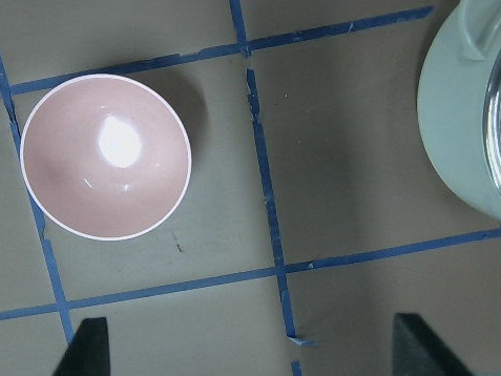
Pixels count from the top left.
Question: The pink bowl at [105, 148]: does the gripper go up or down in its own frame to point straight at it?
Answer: Up.

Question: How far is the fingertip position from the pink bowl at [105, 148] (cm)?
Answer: 34.8 cm.

